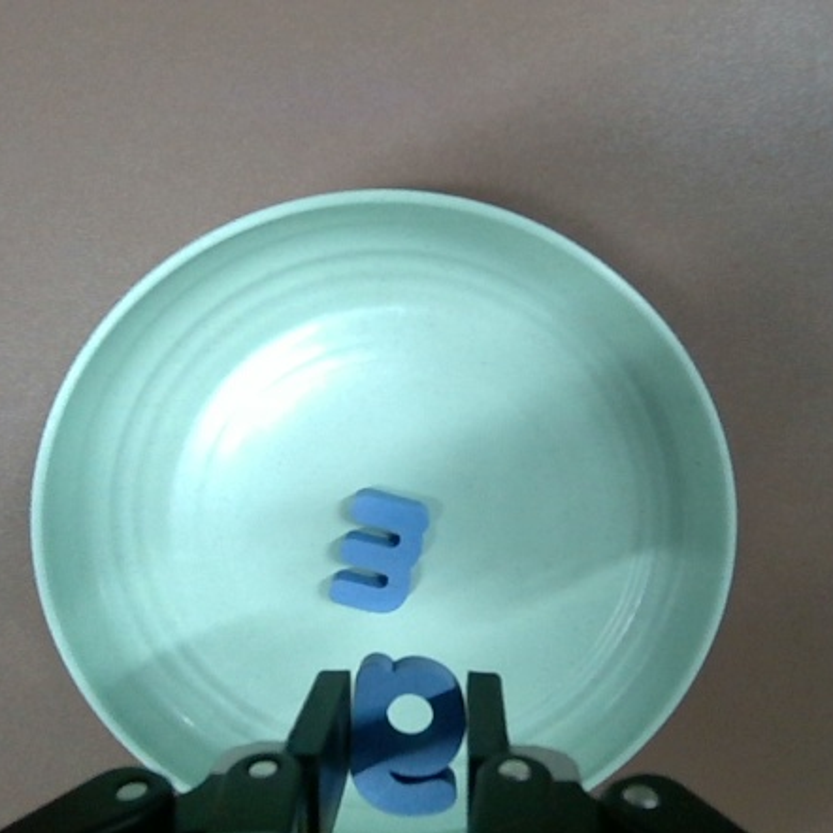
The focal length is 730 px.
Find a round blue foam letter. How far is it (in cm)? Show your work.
Position in the image: (402, 741)
Edge pixels: (405, 814), (411, 656)
Apparent span = sqrt((411 - 405)^2 + (814 - 656)^2) = 158 px
Physical span: about 3.2 cm
Depth = focal length * physical span / apparent span = 730 * 3.2 / 158 = 14.8 cm
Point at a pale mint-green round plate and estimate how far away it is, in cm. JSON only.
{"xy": [185, 377], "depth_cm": 20.9}
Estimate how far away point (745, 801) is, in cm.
26.5
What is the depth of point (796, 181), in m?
0.214
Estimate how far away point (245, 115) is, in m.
0.202
